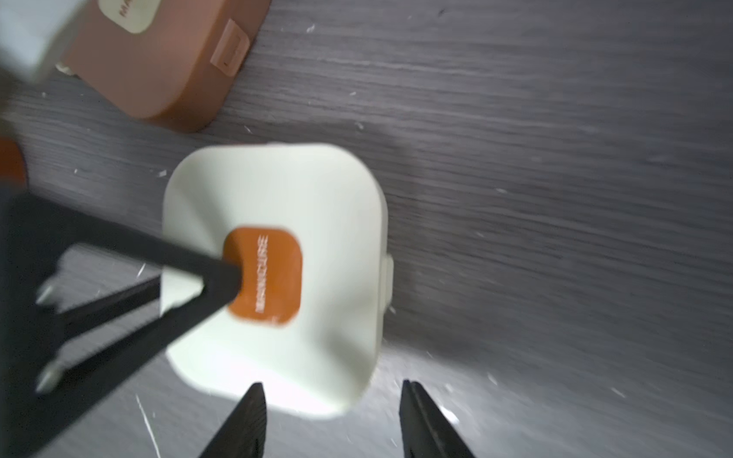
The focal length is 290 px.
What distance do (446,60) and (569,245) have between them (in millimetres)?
88

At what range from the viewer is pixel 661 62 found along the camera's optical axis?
0.375ft

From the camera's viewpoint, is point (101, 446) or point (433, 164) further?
point (101, 446)

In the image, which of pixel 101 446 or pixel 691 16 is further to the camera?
pixel 101 446

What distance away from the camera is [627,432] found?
0.12m

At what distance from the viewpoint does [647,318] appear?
0.388 feet

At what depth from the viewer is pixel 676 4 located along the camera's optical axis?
113 mm

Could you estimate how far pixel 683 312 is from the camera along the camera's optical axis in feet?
0.38

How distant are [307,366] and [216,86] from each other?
0.431 ft

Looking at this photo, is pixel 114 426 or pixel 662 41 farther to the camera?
pixel 114 426

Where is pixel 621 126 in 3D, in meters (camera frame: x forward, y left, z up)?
(0.117, -0.096, 0.036)

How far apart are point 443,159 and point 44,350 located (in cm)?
14.2

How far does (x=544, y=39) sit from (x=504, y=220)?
0.07 meters

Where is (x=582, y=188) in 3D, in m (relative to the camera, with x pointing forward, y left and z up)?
(0.121, -0.084, 0.015)

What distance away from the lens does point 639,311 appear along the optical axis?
0.12m

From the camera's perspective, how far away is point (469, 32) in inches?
5.01

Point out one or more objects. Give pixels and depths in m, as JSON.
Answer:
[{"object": "brown case", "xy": [173, 57], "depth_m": 0.127}, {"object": "orange label", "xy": [265, 275], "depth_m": 0.118}, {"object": "closed cream case", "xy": [299, 191], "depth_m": 0.115}]

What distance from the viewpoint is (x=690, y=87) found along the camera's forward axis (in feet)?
0.37
